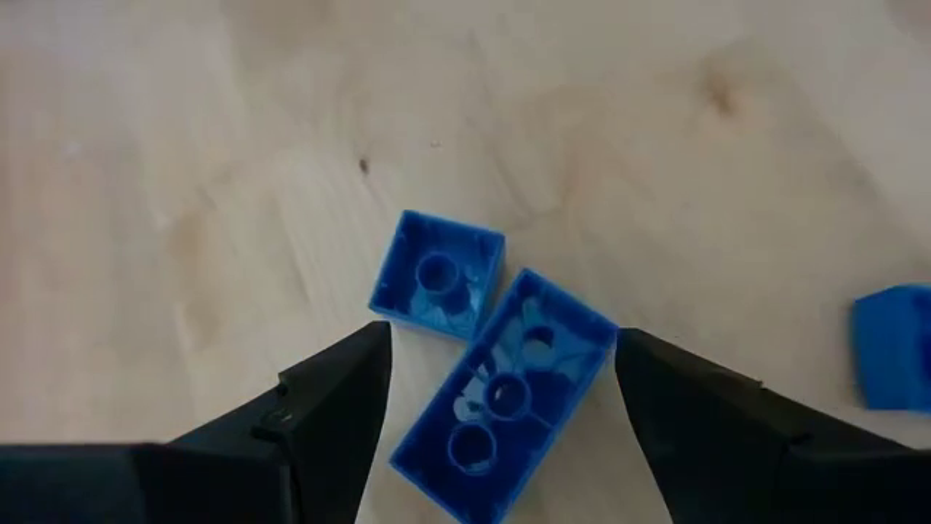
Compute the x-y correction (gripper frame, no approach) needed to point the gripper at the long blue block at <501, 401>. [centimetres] To center the long blue block at <501, 401> on the tool axis, the gripper moves 0.2 cm left and 2.2 cm down.
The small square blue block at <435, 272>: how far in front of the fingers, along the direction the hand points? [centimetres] The small square blue block at <435, 272> is 3.2 cm ahead.
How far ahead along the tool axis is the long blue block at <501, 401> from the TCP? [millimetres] 10 mm ahead.
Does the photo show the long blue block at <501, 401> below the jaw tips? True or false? True.
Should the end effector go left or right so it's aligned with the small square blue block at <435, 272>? Left, that's it.
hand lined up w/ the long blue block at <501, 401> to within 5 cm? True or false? true
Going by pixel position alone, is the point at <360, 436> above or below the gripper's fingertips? In the shot, the point at <360, 436> is below the gripper's fingertips.
